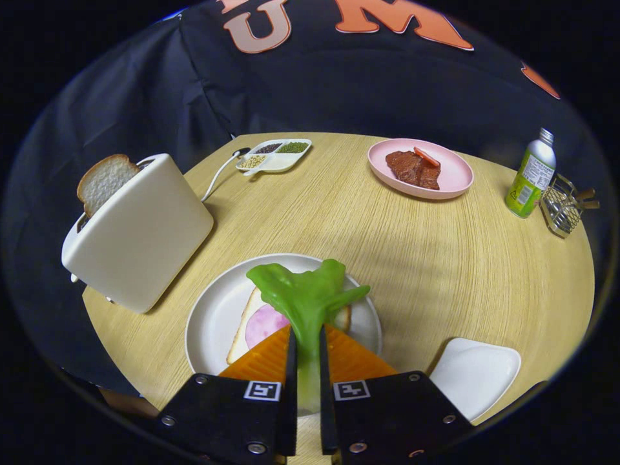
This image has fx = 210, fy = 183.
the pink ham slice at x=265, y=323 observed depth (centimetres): 17.0
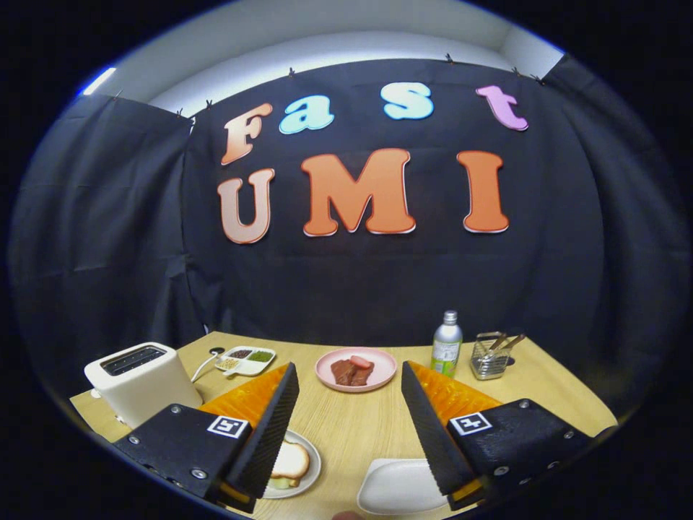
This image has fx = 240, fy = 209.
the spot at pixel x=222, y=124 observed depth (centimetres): 94.0
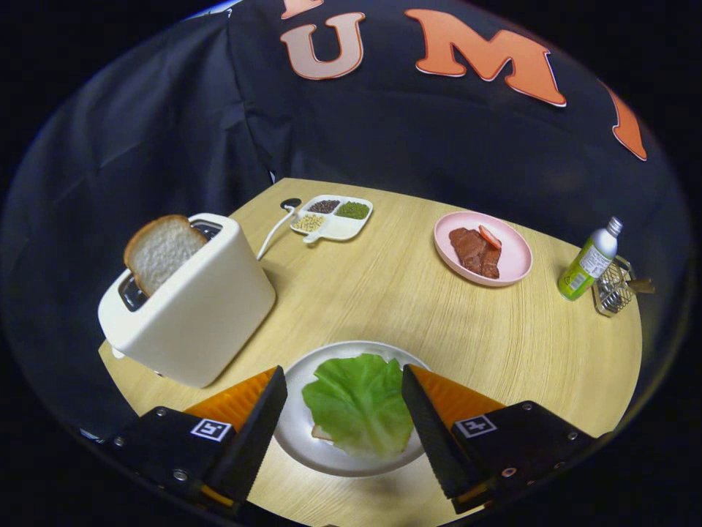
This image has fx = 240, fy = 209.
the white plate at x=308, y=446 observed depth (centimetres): 18.4
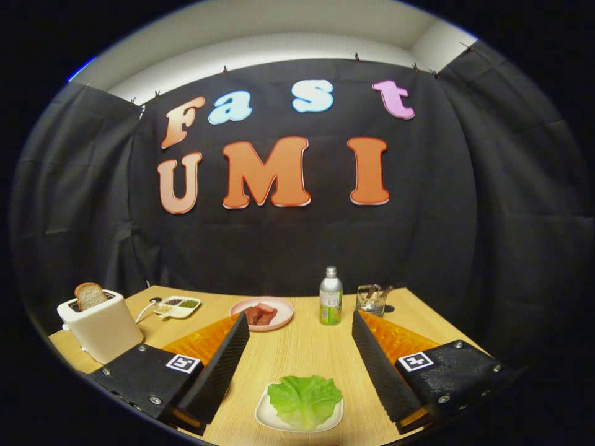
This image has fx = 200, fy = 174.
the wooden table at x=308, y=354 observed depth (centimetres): 37.2
